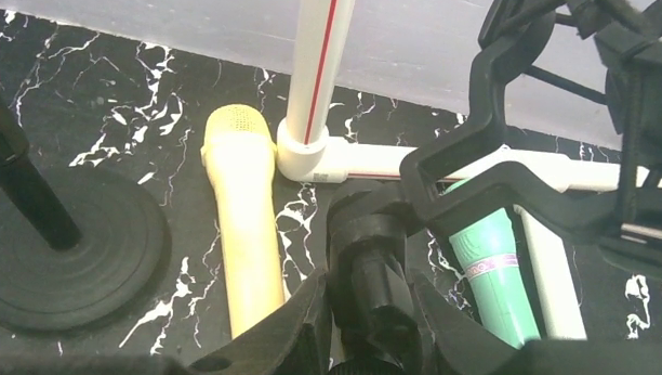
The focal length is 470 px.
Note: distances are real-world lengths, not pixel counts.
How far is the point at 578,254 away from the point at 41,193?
1.199ft

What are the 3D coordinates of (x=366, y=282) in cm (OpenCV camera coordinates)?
(0.8, 2.2, 10.9)

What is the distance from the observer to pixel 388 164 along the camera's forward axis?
1.139 ft

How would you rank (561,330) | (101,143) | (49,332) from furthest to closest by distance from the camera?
(101,143)
(561,330)
(49,332)

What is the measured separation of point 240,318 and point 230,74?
0.682 feet

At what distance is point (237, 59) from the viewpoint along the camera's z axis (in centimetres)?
40.0

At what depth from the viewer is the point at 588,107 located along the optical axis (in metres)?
0.397

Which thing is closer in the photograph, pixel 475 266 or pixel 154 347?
pixel 154 347

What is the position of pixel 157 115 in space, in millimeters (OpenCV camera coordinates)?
(-127, -53, 362)

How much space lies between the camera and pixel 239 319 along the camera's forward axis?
273 mm

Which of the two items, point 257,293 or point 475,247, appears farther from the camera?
point 475,247

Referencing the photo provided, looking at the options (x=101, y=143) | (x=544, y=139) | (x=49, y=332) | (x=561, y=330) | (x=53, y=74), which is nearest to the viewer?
(x=49, y=332)

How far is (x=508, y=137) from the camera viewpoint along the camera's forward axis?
1.353ft

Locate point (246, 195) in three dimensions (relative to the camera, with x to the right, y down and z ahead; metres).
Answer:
(-0.052, 0.005, 0.301)

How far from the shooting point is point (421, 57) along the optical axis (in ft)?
1.247

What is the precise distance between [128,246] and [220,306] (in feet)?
0.215

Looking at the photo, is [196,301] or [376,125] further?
[376,125]

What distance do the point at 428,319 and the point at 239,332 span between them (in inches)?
7.81

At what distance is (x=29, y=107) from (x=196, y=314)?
0.626 feet

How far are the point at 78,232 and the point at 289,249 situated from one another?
126 millimetres

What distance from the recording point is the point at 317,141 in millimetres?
312

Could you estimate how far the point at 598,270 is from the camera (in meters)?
0.358

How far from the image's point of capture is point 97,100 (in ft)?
1.180
